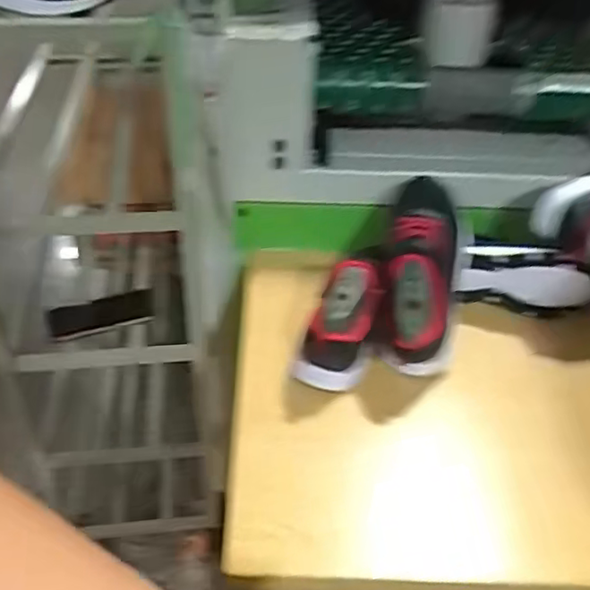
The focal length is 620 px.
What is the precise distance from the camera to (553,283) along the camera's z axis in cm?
77.4

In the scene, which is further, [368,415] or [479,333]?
[479,333]

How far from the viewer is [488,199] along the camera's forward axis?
0.84 metres

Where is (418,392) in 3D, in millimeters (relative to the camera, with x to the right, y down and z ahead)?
(136, 108, 692)

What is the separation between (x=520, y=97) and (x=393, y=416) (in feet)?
1.45

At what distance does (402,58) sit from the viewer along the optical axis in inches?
32.92

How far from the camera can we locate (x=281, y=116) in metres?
0.77

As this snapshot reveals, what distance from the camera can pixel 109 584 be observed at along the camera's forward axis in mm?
293

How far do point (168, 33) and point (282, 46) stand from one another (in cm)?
14.0

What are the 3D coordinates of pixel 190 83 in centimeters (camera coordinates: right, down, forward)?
(-12.1, -24.4, 71.6)

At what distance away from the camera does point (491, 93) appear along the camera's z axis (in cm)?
79.5

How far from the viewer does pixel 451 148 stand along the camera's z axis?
34.70 inches

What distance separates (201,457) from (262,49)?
0.71m

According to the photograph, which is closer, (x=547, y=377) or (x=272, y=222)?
(x=547, y=377)

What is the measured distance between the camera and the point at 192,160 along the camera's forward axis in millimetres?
770

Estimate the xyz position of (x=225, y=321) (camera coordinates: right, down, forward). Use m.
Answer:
(-0.110, 0.042, 0.978)

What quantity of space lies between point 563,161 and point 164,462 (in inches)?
32.03

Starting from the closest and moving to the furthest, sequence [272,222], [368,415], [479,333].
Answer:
[368,415], [479,333], [272,222]

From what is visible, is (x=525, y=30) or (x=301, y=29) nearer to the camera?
(x=301, y=29)

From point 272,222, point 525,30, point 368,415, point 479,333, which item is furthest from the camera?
point 525,30

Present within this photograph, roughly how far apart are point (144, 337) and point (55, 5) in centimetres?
50.3

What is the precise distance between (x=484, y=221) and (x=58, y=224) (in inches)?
21.79

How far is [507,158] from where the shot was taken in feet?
2.90
